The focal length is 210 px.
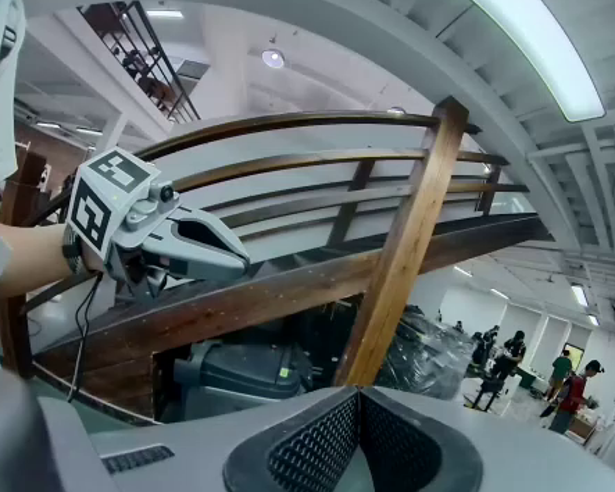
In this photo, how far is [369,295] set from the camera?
3.093 ft

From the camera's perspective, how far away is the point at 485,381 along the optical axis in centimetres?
161.9

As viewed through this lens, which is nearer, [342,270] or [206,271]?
[206,271]

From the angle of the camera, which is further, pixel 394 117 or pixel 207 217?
pixel 394 117

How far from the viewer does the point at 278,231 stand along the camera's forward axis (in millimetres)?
2248

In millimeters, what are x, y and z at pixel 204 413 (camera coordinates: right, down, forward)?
(-530, 743, 790)

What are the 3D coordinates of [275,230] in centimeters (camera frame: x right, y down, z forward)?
(-33.0, -16.6, 223.2)

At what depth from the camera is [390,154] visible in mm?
901

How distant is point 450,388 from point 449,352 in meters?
0.37

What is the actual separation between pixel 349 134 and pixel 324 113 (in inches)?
67.03

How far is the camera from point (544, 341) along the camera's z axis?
2806 mm

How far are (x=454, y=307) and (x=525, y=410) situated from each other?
295.2 cm

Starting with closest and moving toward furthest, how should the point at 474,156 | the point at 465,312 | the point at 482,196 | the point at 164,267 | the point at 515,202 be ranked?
the point at 164,267 < the point at 474,156 < the point at 515,202 < the point at 482,196 < the point at 465,312

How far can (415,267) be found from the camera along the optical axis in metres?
0.88

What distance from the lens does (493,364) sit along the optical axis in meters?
2.79

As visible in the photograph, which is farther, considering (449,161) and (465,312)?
(465,312)

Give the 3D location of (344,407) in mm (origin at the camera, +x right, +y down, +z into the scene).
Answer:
(14, 75, 79)

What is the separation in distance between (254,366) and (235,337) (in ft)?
0.79

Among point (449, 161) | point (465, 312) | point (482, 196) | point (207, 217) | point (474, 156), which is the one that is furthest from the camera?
point (465, 312)

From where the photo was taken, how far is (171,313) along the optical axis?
899 mm

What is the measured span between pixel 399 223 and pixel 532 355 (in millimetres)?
6222

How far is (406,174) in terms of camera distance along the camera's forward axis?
2.38 meters

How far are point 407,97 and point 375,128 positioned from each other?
647 mm
